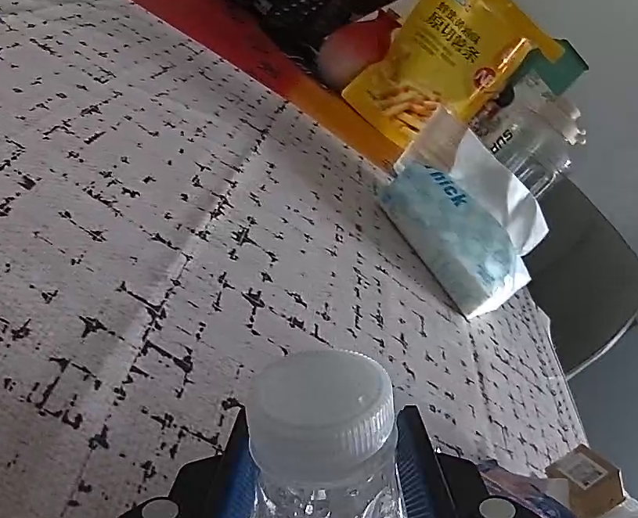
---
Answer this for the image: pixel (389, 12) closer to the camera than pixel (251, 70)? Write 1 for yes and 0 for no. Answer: 0
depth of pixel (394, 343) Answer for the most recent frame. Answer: I'd estimate 29.3 cm.
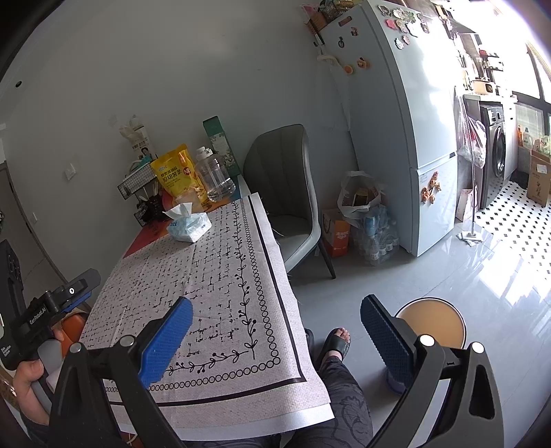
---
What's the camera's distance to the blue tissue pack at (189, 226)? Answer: Looks like 58.2 cm.
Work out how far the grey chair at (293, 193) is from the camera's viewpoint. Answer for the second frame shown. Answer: About 100.8 cm.
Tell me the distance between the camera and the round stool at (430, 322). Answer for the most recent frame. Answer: It's about 50.6 cm away.
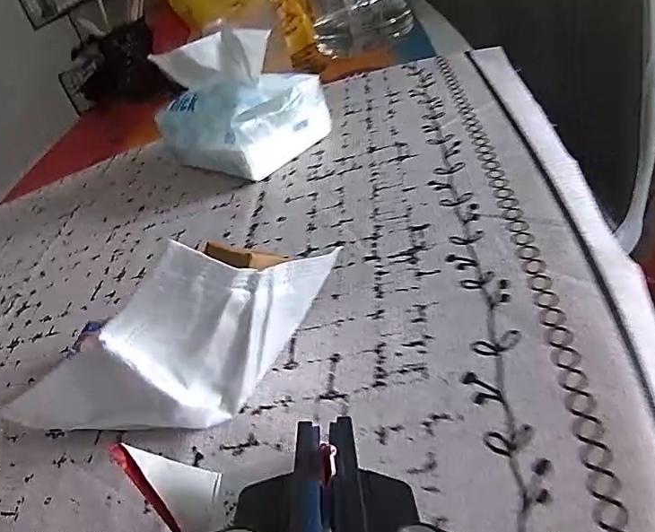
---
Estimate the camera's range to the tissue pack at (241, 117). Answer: Approximately 39.5 cm.
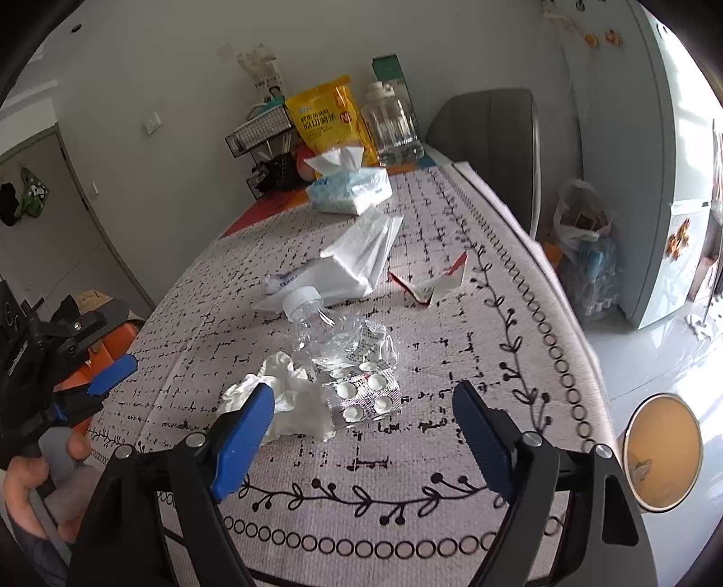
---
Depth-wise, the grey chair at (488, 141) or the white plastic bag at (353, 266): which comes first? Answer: The closer one is the white plastic bag.
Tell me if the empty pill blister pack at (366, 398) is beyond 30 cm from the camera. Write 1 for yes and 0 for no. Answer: 0
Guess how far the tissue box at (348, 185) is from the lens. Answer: Its depth is about 41.2 cm.
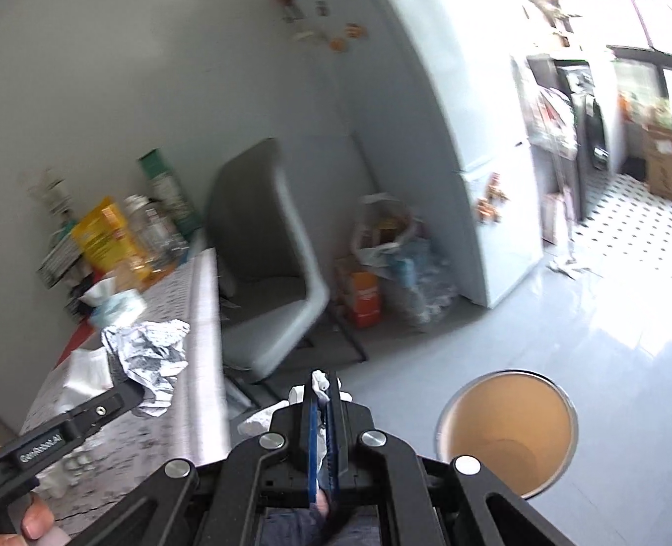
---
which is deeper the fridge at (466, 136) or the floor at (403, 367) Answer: The floor lies farther out.
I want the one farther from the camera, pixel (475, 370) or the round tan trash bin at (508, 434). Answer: Pixel (475, 370), I'd say.
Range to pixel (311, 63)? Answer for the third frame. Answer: About 64.8 cm from the camera.
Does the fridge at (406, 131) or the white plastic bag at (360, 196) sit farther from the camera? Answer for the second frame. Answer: The more distant is the white plastic bag.
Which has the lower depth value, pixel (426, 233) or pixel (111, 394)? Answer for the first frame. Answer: Pixel (111, 394) is closer.
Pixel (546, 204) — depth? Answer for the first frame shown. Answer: 96.7 cm, roughly.
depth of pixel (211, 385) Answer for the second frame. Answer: Somewhere near 22.4 cm.
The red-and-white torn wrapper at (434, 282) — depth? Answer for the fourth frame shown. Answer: Looks like 24.5 cm.
